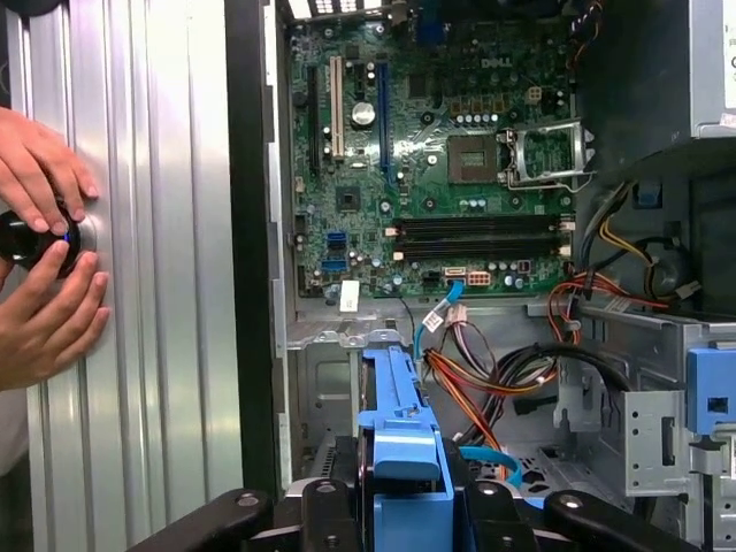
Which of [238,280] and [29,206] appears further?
[29,206]

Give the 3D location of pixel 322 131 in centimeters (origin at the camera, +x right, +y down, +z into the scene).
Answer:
(-4.0, -13.2, 39.8)

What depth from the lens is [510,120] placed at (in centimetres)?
39.4

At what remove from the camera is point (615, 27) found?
330 mm

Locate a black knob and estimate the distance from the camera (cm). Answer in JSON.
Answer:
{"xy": [27, 236], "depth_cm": 38.0}

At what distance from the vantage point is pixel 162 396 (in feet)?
1.432

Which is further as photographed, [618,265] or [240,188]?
[618,265]

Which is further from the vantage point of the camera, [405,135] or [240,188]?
[405,135]

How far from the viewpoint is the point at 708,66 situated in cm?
25.2

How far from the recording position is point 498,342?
16.26 inches

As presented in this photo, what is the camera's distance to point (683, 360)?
0.834 feet

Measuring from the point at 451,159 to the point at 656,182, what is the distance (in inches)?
7.19

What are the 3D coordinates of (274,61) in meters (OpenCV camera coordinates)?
(-0.052, -0.123, 0.252)

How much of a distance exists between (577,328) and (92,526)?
488 mm

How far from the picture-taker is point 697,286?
389mm

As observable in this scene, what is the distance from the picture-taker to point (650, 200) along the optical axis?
0.402 m

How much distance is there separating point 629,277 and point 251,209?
13.20 inches

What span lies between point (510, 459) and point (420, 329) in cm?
11.1
